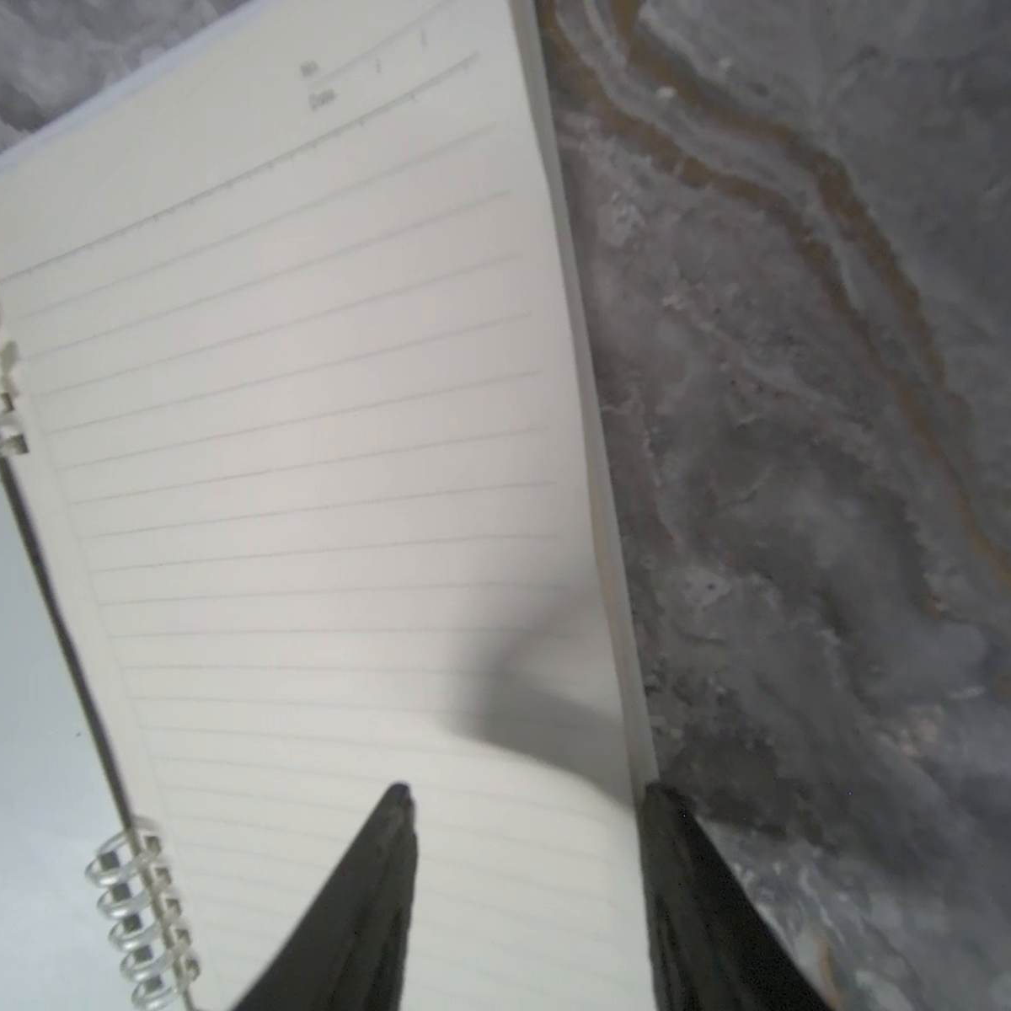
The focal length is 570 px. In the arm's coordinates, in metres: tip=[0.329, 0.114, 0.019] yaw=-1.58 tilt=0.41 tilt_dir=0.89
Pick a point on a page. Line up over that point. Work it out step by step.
Page: at (279, 313)
Where the gripper would land: (560, 766)
Gap right in the image ≈ -0.052 m
Gap up in the image ≈ 0.078 m
Image right, in the arm's axes = (cos(yaw), sin(yaw)) = (cos(-1.58), sin(-1.58)) = (-0.009, -1.000)
Image up, in the arm's axes = (-sin(yaw), cos(yaw)) = (1.000, -0.009)
Move = gap right * image right + gap up * image up = -0.052 * (-0.009, -1.000) + 0.078 * (1.000, -0.009) = (0.078, 0.051) m
Target = tip + move = (0.329, 0.114) + (0.078, 0.051) = (0.407, 0.165) m
Distance to move = sqrt(0.078^2 + 0.051^2) = 0.093 m
Lined up already (within 0.02 m)? 0.093 >= 0.02, so no
